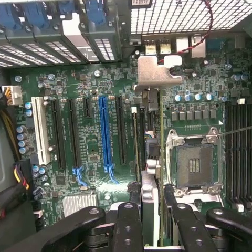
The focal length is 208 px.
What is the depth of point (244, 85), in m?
0.27
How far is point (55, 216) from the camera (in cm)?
28.1
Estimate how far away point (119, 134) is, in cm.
27.0
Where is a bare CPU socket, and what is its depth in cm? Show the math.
Location: (192, 162)
Edges: (194, 145), (194, 185)
Size in pixels = 185 - 145 = 40 px
Physical size ~ 5.6 cm
Depth = focal length * physical size / size in pixels = 208 * 5.6 / 40 = 29.1 cm
